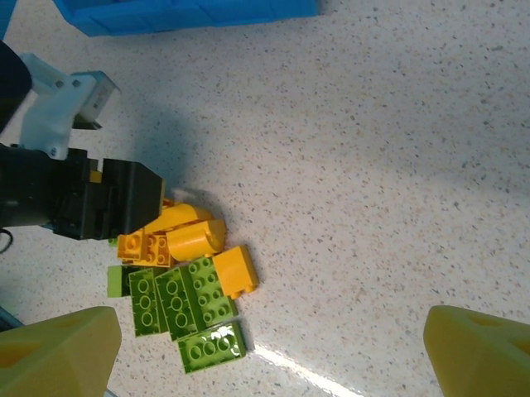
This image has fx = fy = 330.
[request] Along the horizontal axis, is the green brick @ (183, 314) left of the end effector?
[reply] yes
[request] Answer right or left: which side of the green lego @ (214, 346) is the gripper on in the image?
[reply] right
